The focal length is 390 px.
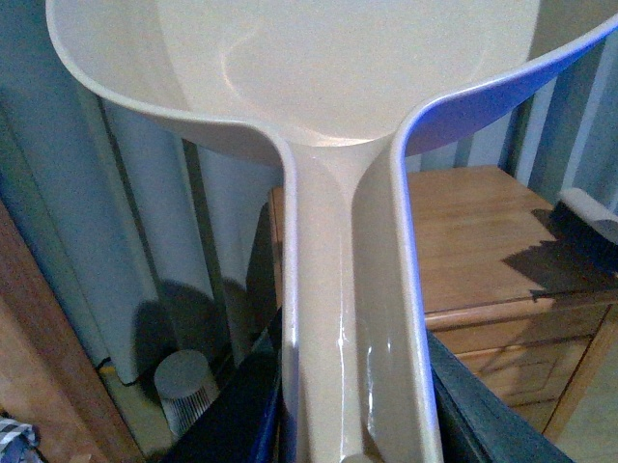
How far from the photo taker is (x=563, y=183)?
79.9cm

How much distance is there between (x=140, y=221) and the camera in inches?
31.70

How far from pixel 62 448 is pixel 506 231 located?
2.188 feet

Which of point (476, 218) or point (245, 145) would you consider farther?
point (476, 218)

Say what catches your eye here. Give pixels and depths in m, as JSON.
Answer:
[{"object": "beige dustpan", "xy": [319, 78], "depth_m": 0.182}]

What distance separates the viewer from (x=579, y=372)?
1.955 feet

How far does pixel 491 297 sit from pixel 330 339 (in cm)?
46.1

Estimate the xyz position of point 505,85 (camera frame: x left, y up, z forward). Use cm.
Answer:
(-4.6, 3.5, 8.9)

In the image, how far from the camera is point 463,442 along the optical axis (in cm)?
6.5

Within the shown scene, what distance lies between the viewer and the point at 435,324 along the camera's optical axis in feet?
1.55

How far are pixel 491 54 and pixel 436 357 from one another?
0.478 ft

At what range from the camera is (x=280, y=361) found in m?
0.08

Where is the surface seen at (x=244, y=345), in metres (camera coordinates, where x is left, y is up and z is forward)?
(0.153, -0.260, 0.918)

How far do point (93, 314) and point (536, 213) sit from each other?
0.91m

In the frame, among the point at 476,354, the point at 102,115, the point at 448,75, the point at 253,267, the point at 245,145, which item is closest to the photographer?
the point at 245,145

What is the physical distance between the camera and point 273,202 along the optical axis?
0.73 metres

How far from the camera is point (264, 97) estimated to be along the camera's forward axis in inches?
7.28
